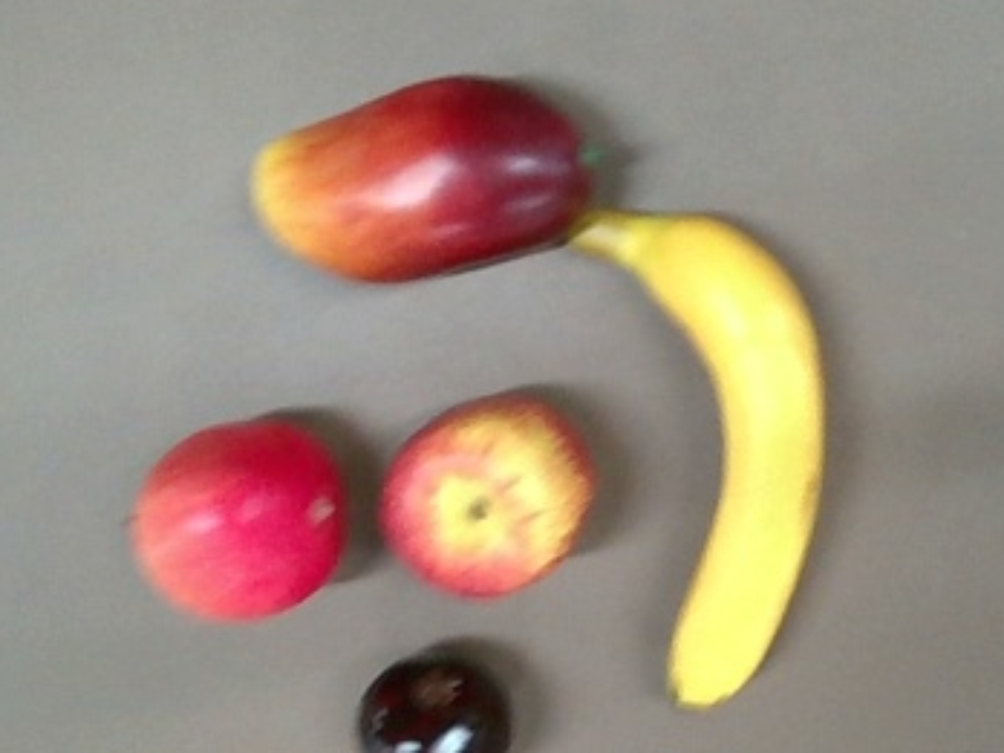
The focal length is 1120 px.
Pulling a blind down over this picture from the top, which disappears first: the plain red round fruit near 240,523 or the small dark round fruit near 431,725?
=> the plain red round fruit
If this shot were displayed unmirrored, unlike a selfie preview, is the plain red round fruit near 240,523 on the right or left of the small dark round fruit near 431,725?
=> left
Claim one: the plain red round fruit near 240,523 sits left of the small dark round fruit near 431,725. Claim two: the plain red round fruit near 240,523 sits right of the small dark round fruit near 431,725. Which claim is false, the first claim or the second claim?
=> the second claim
